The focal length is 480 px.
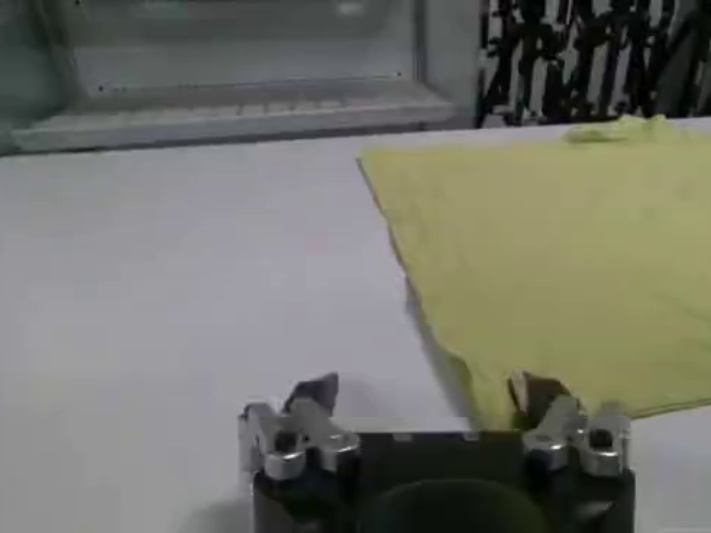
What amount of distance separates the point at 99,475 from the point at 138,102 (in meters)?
1.190

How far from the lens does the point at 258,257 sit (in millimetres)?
360

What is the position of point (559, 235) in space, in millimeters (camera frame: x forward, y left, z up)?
(361, -160, 24)

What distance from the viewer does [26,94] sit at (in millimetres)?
1101

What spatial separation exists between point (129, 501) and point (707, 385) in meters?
0.266

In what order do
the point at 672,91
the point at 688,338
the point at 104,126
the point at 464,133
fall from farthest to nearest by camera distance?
the point at 672,91, the point at 104,126, the point at 464,133, the point at 688,338

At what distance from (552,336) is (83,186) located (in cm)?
47.3

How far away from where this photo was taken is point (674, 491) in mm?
178

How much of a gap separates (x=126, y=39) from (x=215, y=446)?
1328 millimetres

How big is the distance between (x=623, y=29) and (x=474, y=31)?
0.575 m

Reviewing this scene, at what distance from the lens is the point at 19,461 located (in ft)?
0.704

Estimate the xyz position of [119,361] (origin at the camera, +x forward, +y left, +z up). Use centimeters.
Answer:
(26.8, 12.6, -5.1)

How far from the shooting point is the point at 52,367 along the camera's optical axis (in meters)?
0.267

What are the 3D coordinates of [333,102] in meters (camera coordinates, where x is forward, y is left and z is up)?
(1.127, 0.048, 0.383)

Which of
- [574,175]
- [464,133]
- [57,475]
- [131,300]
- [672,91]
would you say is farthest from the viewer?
[672,91]

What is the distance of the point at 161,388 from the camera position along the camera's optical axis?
24.7cm

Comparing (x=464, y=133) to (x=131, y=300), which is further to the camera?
(x=464, y=133)

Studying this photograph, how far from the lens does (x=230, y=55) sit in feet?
4.263

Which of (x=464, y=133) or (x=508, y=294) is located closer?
(x=508, y=294)

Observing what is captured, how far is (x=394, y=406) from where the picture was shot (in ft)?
0.738

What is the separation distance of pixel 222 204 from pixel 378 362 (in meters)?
0.260

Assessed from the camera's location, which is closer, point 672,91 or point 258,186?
point 258,186

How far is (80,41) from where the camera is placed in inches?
48.98
